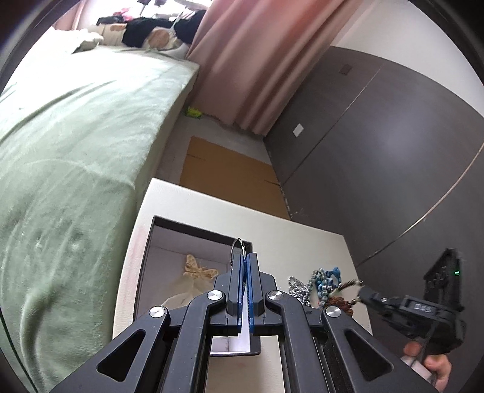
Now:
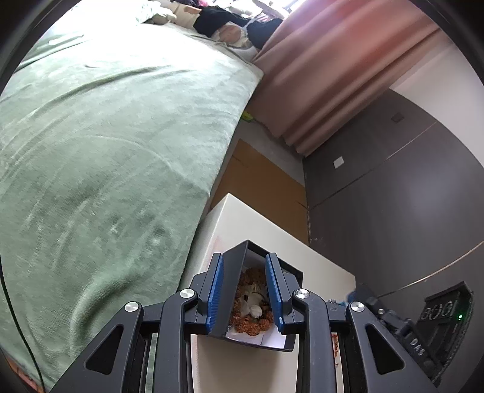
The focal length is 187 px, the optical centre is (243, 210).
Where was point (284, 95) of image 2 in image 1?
[226, 81]
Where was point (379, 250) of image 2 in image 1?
[364, 203]
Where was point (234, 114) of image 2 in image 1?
[162, 106]
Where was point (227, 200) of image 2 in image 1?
[151, 186]
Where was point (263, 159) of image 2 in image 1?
[220, 149]
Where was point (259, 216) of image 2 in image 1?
[194, 194]
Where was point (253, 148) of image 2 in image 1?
[208, 142]
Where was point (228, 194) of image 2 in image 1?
[152, 179]
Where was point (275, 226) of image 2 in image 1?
[218, 200]
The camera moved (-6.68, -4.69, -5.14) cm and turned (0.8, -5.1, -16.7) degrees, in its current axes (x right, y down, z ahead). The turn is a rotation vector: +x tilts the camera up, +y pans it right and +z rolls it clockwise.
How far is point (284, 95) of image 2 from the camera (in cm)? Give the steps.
In image 1: (226, 81)
Lens distortion: too large to triangulate
Depth ≈ 121.0 cm
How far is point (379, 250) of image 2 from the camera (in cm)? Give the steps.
In image 1: (364, 203)
Lens distortion: too large to triangulate
Depth ≈ 67.9 cm
